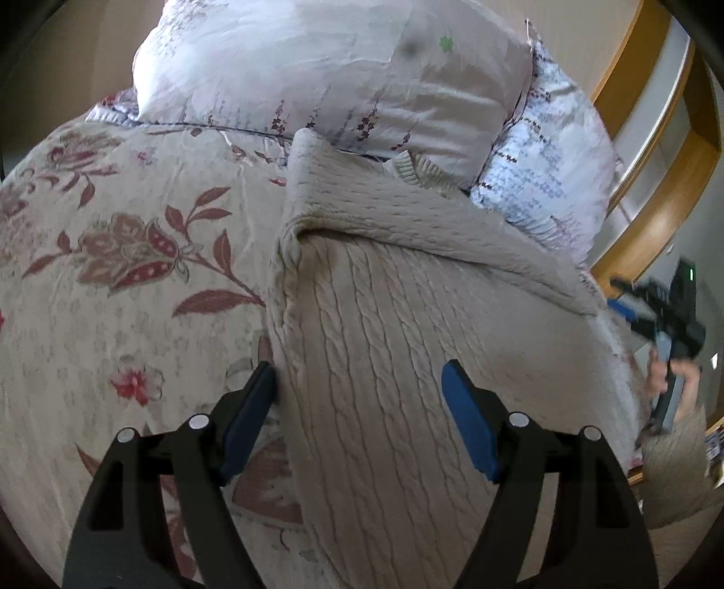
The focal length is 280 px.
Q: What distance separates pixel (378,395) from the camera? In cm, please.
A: 13.2 cm.
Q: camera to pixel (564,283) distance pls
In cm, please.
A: 34.0 cm.
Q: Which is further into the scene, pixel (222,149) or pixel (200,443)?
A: Pixel (222,149).
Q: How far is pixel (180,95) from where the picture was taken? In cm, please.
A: 20.2 cm.
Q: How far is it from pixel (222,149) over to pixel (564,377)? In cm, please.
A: 40.6 cm.
